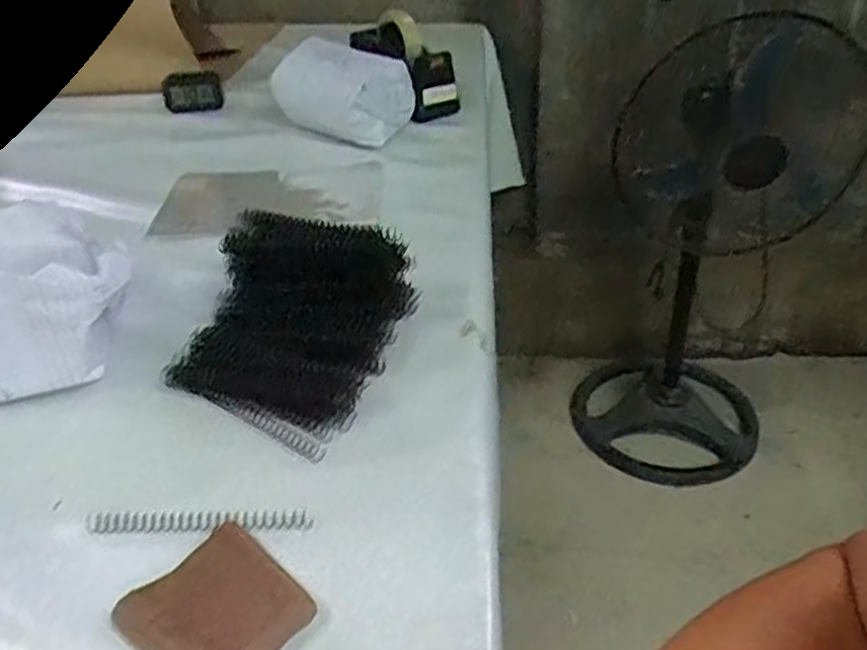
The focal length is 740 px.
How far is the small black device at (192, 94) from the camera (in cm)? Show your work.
Endpoints: (161, 94), (223, 89)
Actual size ≈ 9.5 cm
Size in the image = √((223 − 161)² + (94 − 89)²) = 62 px
Depth = focal length × actual size / size in the image = 740 × 9.5 / 62 = 113.4 cm
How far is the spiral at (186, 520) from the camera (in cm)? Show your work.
Endpoints: (85, 524), (313, 518)
Actual size ≈ 15.3 cm
Size in the image = √((313 − 85)² + (524 − 518)²) = 228 px
Depth = focal length × actual size / size in the image = 740 × 15.3 / 228 = 49.7 cm
